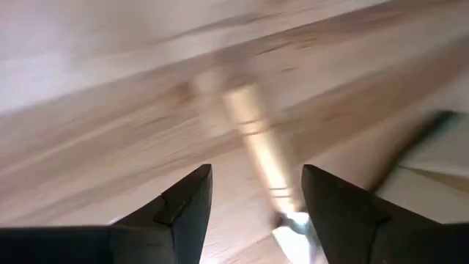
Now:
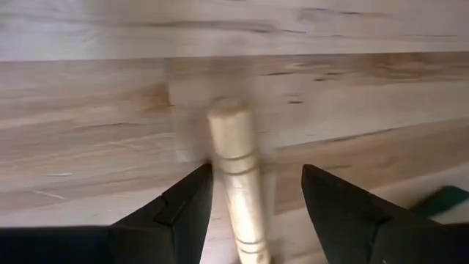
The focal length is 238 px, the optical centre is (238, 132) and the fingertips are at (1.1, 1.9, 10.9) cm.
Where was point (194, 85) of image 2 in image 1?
[208, 75]
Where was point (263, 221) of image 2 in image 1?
[290, 169]
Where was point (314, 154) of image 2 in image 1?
[316, 107]
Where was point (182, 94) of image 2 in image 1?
[203, 84]
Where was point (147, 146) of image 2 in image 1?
[188, 129]
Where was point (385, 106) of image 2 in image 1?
[364, 55]
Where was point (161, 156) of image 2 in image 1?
[200, 135]
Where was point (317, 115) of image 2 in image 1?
[309, 76]
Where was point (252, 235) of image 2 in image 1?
[283, 181]
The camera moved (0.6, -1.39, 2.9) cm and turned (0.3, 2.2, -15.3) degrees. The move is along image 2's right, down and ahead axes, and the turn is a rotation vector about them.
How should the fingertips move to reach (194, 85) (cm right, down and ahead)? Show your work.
In image 1: (208, 75)
Lens distortion: small
With the camera's turn undone = (208, 75) rotated by (-0.3, -2.2, 15.3) degrees = (215, 69)
Disparity in x = 215 - 194 = 21 px
Pixels from centre = 215 - 238 = -23 px
Depth = (focal length × move right - pixels from centre × move ahead) / disparity = (238 × 0.6 - (-23) × 2.9) / 21 = (142.8 - (-66.7)) / 21 = 209.5 / 21 = 10.0 cm
Right of the camera = (x - centre x) × depth / focal length = (194 - 238) × 10.0 / 238 = -1.8 cm
Down from the camera = (y - centre y) × depth / focal length = (85 - 132) × 10.0 / 238 = -2.0 cm
From the fingertips = (right, down, depth) - fingertips = (-1.8, -2.0, 10.0) - (1.1, 1.9, 10.9) = (-2.9, -3.9, -0.9) cm
Is that point where the fingertips would close? no
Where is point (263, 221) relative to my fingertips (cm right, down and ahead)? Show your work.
In image 1: (290, 169)
Lens distortion: small
With the camera's turn undone = (290, 169) rotated by (-0.3, -2.2, 15.3) degrees = (269, 181)
Disparity in y = 181 - 221 = -40 px
Pixels from centre = 181 - 132 = 49 px
Depth = (focal length × move down - pixels from centre × move ahead) / disparity = (238 × (-1.39) - 49 × 2.9) / (-40) = (-330.82 - 142.1) / (-40) = -472.92 / (-40) = 11.8 cm
Right of the camera = (x - centre x) × depth / focal length = (263 - 238) × 11.8 / 238 = 1.2 cm
Down from the camera = (y - centre y) × depth / focal length = (221 - 132) × 11.8 / 238 = 4.4 cm
From the fingertips = (right, down, depth) - fingertips = (1.2, 4.4, 11.8) - (1.1, 1.9, 10.9) = (0.1, 2.5, 0.9) cm
Is that point where the fingertips would close? no
